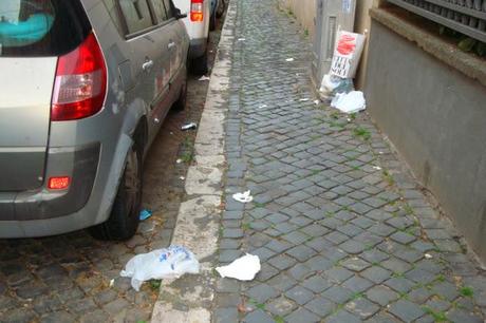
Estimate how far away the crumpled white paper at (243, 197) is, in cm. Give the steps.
Endpoints: (234, 199), (252, 195)
Real size ~ 14.7 cm
Size in pixels = sqrt((252 - 234)**2 + (199 - 195)**2) = 18 px
Focal length ~ 550 px
Distance from the camera = focal length * real size / size in pixels = 550 * 14.7 / 18 = 449.2 cm
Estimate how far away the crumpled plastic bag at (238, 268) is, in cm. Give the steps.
Endpoints: (220, 276), (259, 258)
Real size ~ 26.1 cm
Size in pixels = sqrt((259 - 220)**2 + (276 - 258)**2) = 43 px
Distance from the camera = focal length * real size / size in pixels = 550 * 26.1 / 43 = 333.8 cm
